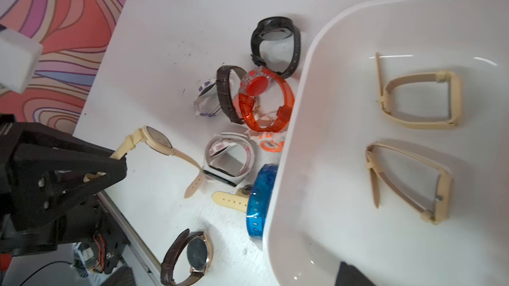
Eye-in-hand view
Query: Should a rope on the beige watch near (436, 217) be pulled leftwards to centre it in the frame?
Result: yes
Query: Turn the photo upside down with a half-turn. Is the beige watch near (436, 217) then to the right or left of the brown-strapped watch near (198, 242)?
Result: left
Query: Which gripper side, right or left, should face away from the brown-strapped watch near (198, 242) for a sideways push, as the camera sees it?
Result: right
